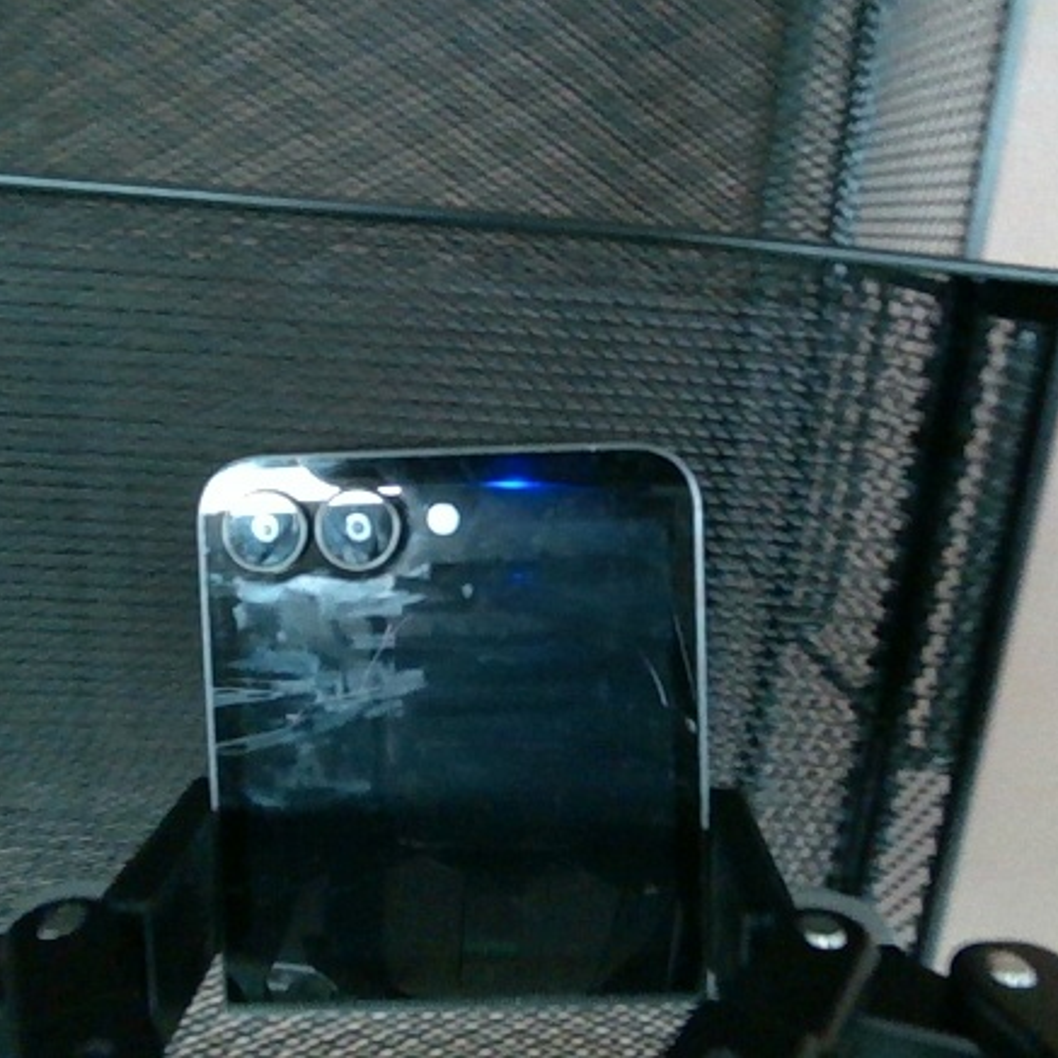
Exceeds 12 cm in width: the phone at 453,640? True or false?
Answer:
False.
